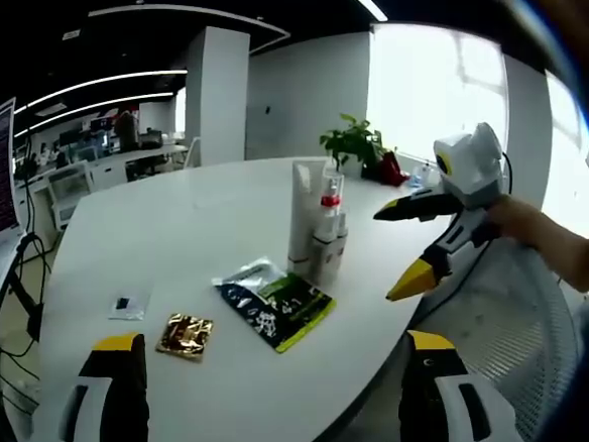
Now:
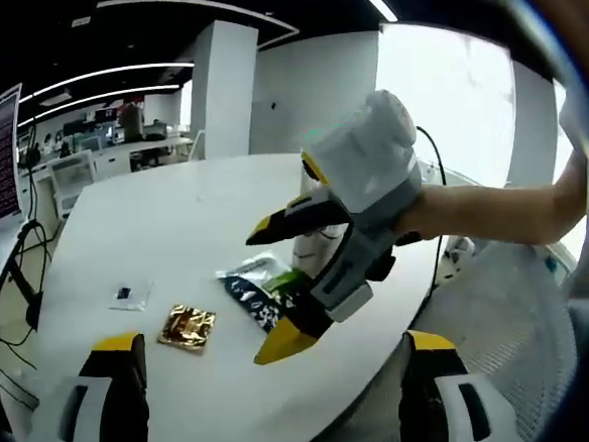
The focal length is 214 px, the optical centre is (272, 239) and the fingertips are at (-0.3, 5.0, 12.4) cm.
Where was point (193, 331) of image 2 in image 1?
[191, 339]
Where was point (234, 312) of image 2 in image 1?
[231, 319]
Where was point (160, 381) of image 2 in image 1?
[160, 388]
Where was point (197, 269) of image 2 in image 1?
[193, 278]
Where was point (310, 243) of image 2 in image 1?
[303, 248]
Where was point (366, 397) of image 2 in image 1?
[368, 398]
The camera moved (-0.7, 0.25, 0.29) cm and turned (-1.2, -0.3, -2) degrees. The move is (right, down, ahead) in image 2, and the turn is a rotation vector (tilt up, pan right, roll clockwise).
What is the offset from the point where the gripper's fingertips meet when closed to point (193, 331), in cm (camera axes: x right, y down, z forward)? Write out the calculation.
Match in image 1: (191, 339)
Lens distortion: too large to triangulate
Depth ≈ 23.3 cm
Right of the camera ≈ -9.8 cm
Down from the camera ≈ 11.3 cm
Offset = (right, down, depth) − fingertips = (-9.8, 11.3, 23.3) − (-0.3, 5.0, 12.4) = (-9.5, 6.3, 10.9) cm
Between the fingers? no
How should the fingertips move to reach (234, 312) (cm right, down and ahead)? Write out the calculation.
Match in image 1: (231, 319)
Lens distortion: small
With the camera's turn undone = (231, 319) rotated by (1.2, 0.3, 2) degrees = (230, 312)
Disparity in x = 230 − 234 = -4 px, too small to triangulate
Depth ≈ 26.8 cm
Right of the camera ≈ -5.1 cm
Down from the camera ≈ 9.6 cm
Offset = (right, down, depth) − fingertips = (-5.1, 9.6, 26.8) − (-0.3, 5.0, 12.4) = (-4.8, 4.6, 14.4) cm
Between the fingers? no
